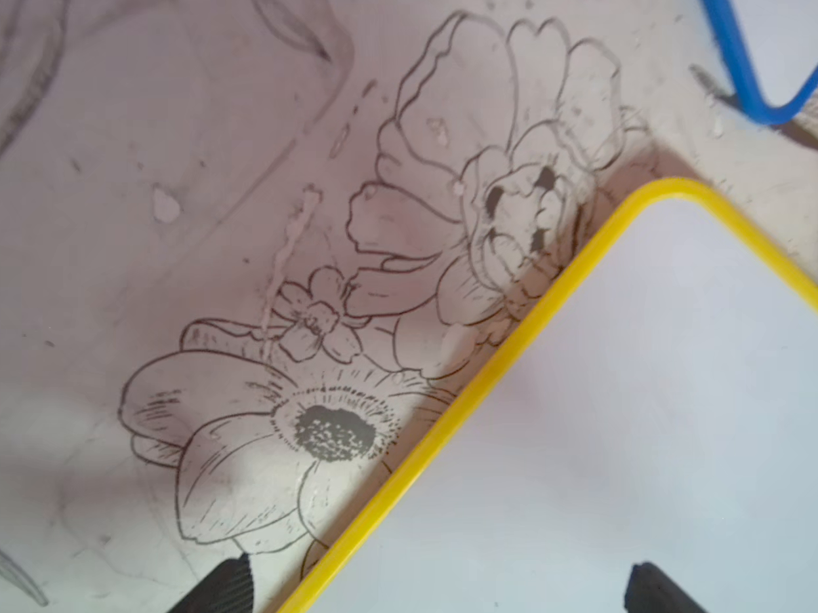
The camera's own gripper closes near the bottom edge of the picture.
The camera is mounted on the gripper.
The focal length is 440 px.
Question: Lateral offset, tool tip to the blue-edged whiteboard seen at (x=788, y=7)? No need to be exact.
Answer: 5 in right

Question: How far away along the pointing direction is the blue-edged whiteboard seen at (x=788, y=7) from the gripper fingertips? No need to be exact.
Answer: 5 in

